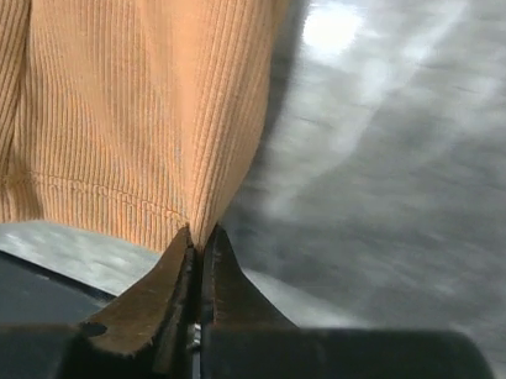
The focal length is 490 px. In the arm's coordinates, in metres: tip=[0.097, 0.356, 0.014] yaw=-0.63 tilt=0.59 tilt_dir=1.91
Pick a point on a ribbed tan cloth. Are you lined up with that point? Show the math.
Ribbed tan cloth: at (85, 30)
Going straight down, the gripper lands at: (210, 234)
Error right in the image ≈ -0.036 m
Error up in the image ≈ 0.060 m
Image right, in the arm's axes = (cos(yaw), sin(yaw)) = (cos(-0.63), sin(-0.63)) = (0.808, -0.589)
Image up, in the arm's axes = (-sin(yaw), cos(yaw)) = (0.589, 0.808)
Move = error right * image right + error up * image up = -0.036 * (0.808, -0.589) + 0.060 * (0.589, 0.808) = (0.006, 0.070) m
New position = tip + move = (0.097, 0.356) + (0.006, 0.070) = (0.103, 0.426) m
Length of the move = sqrt(0.006^2 + 0.070^2) = 0.070 m
Lined up (within 0.02 m)? 0.070 >= 0.02, so no
